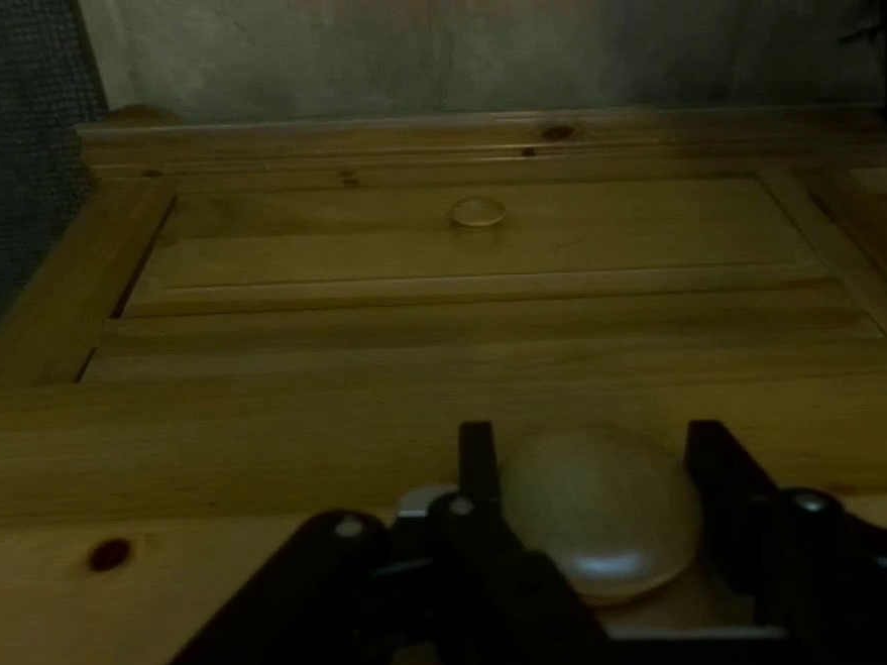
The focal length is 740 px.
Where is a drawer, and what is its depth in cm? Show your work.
Position in the image: (356, 245)
Edge pixels: (150, 255), (793, 226)
Span in the image = √((793 - 150)² + (255 - 226)²) = 644 px
True span ≈ 51.2 cm
Distance = focal length × true span / span in the image = 740 × 51.2 / 644 = 58.8 cm
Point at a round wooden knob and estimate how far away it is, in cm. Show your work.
Position in the image: (477, 210)
Edge pixels: (449, 212), (504, 212)
Span in the image = 504 - 449 = 55 px
True span ≈ 4.5 cm
Distance = focal length × true span / span in the image = 740 × 4.5 / 55 = 60.5 cm
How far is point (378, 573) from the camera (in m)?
0.115
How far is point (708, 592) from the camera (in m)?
0.156
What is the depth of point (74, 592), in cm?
16.7
